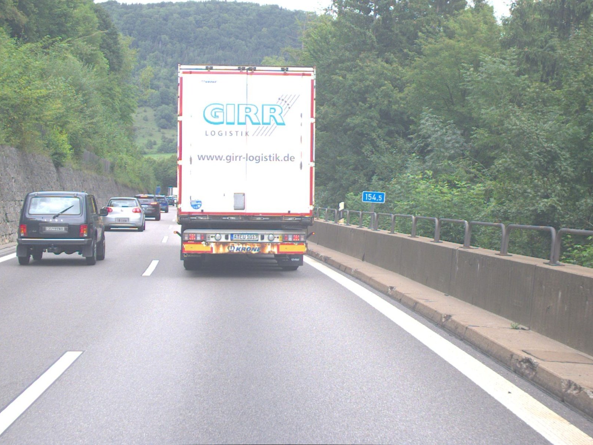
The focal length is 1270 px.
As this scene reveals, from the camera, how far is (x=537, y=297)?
13.8m

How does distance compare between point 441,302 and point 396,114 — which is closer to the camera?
point 441,302

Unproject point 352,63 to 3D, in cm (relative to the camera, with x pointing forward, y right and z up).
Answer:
(7891, 348, 980)

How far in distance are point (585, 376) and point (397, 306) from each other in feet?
26.2

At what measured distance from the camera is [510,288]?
15.1 metres

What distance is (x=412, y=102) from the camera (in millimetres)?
73173

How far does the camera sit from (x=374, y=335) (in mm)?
14289

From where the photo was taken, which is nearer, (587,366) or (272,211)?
(587,366)

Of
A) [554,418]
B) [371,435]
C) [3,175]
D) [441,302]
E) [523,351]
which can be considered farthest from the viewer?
[3,175]

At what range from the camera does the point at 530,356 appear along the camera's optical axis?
11231 mm

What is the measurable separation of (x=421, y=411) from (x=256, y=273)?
1570cm

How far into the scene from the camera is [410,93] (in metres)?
61.6

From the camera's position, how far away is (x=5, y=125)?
40.2 m

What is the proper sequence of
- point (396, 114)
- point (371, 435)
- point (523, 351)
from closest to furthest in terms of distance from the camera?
point (371, 435), point (523, 351), point (396, 114)

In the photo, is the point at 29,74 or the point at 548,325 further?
the point at 29,74

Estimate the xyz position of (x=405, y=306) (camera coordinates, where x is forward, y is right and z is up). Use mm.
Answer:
(18008, 1542, -1176)

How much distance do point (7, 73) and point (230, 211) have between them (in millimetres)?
23470

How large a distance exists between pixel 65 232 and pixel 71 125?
3474 cm

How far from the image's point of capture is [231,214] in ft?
74.9

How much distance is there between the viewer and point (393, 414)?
9020mm

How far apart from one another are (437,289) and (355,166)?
2176 inches

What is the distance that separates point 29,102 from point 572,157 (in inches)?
860

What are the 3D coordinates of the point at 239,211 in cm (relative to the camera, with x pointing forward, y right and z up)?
(2291, -103, 19)
